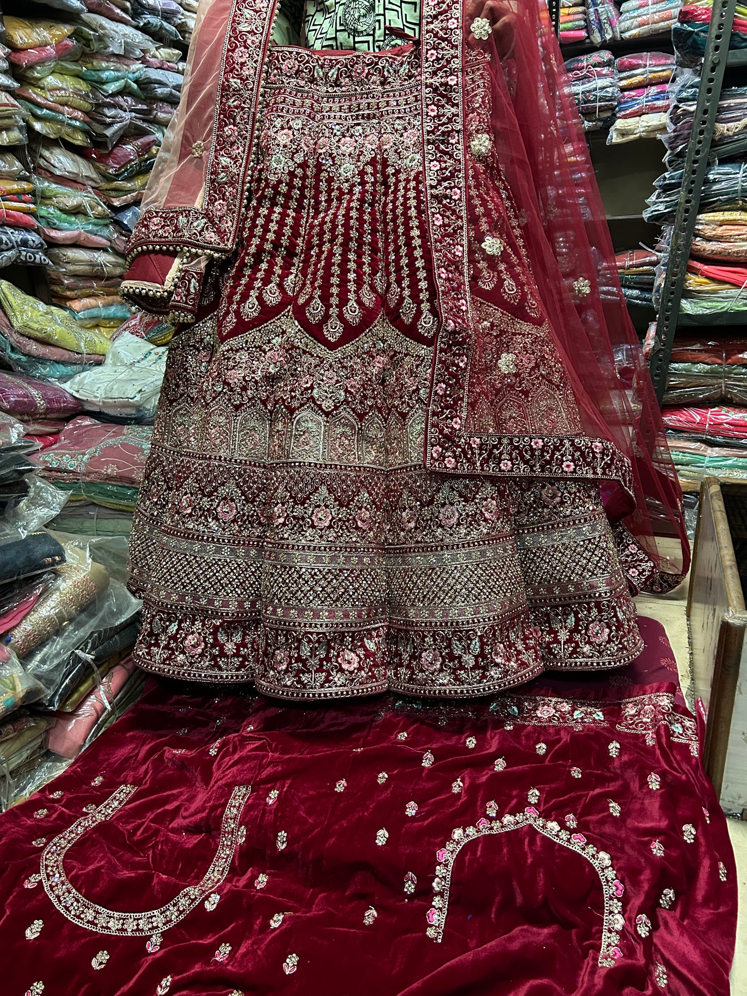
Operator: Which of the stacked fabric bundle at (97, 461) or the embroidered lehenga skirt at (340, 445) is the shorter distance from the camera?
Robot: embroidered lehenga skirt
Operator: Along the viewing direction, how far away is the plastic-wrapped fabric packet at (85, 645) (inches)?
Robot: 56
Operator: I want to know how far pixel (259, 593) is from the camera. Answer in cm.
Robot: 133
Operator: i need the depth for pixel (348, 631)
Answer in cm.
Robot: 127
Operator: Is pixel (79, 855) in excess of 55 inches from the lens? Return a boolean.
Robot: False
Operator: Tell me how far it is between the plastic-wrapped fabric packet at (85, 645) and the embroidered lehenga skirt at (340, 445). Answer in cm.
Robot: 57
